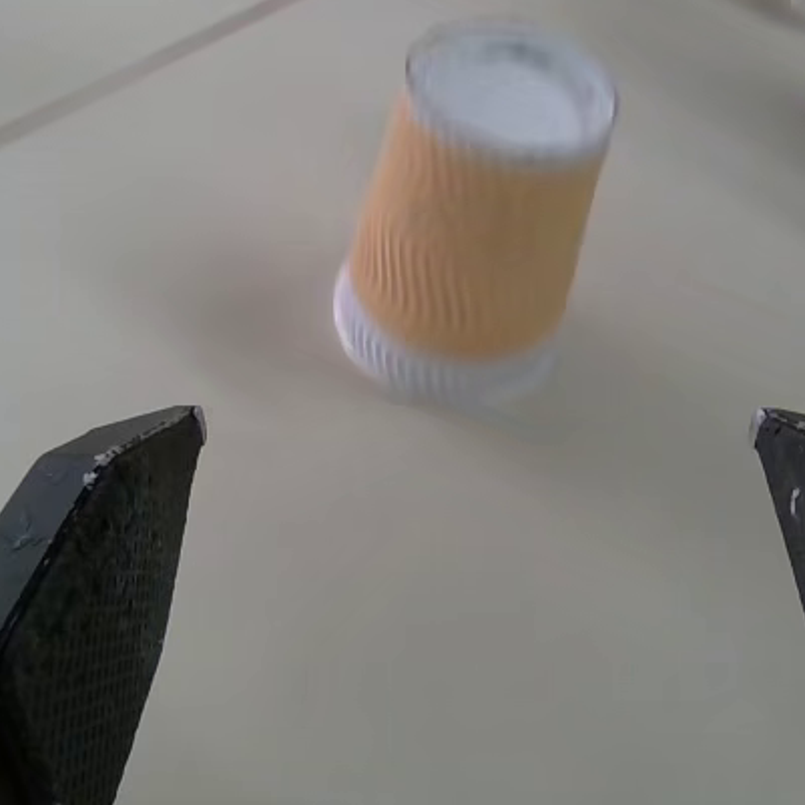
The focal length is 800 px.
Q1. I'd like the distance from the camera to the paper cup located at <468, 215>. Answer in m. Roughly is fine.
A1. 0.20 m

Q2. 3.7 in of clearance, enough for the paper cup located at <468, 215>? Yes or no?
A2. Yes

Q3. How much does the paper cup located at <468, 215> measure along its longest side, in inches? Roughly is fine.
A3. 4 in

